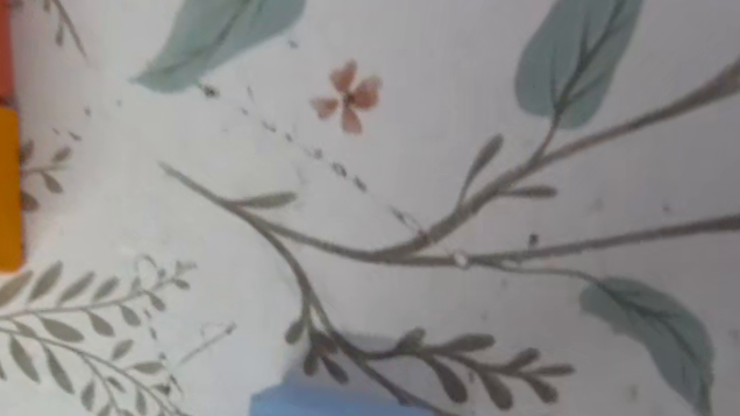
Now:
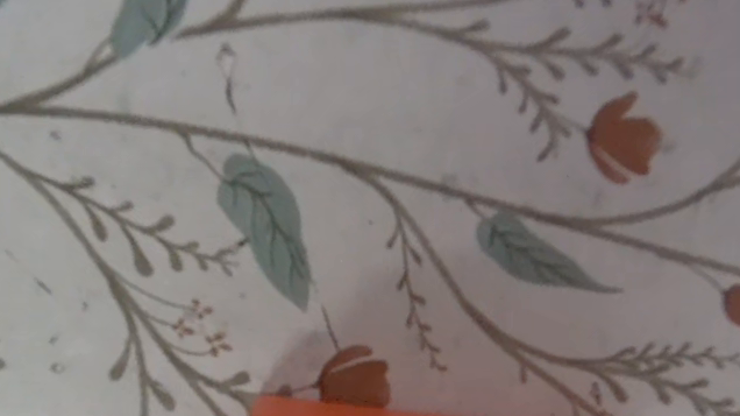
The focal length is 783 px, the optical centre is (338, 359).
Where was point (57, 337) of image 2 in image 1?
out of view
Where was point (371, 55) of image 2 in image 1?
out of view
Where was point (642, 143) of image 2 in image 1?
out of view
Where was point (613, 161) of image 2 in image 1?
out of view
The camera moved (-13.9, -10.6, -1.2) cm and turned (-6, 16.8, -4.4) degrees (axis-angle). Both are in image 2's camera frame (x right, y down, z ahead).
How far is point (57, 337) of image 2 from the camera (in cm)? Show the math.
In image 1: out of view, so can't triangulate
Depth: about 12.2 cm
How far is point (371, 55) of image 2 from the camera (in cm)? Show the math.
In image 1: out of view, so can't triangulate
Depth: about 11.5 cm
